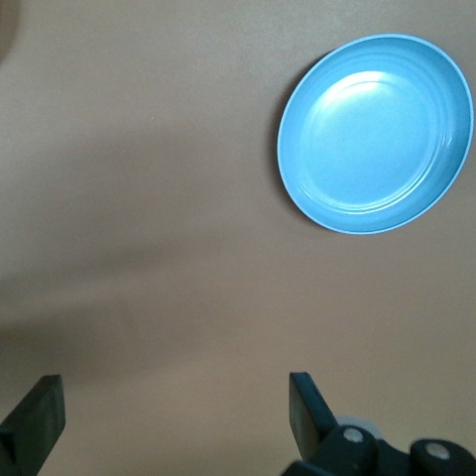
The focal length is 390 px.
tip-to-blue plate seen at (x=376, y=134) offset - right: 196mm, then up: 142mm, then forward: 255mm
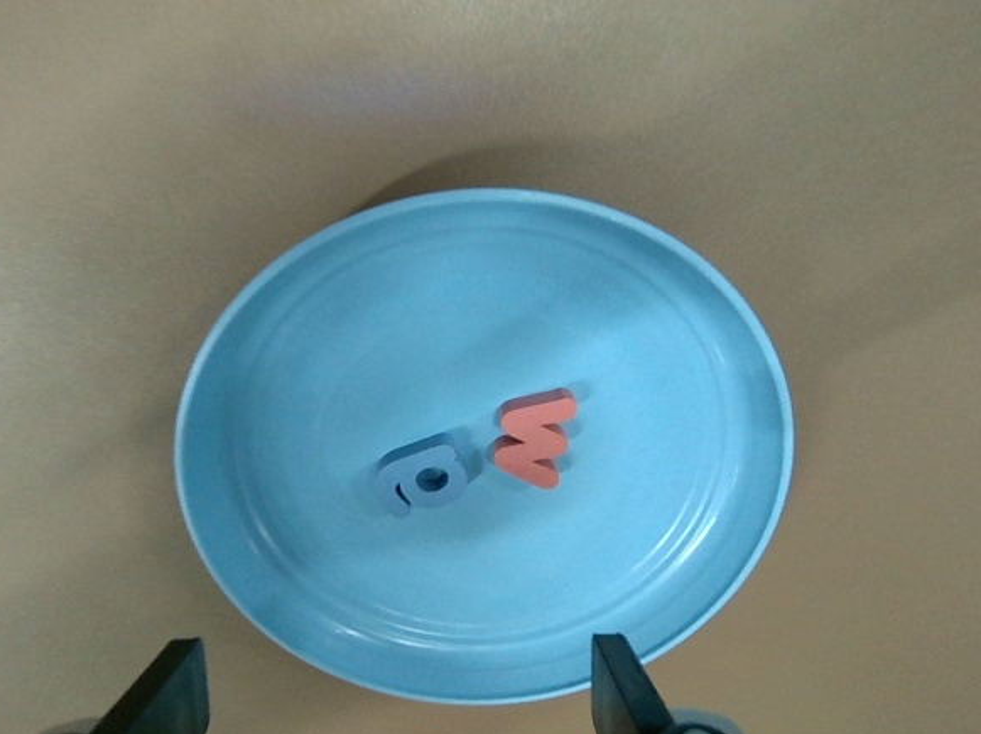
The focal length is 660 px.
tip-to-red letter offset - right: 41mm, then up: 42mm, then forward: 60mm
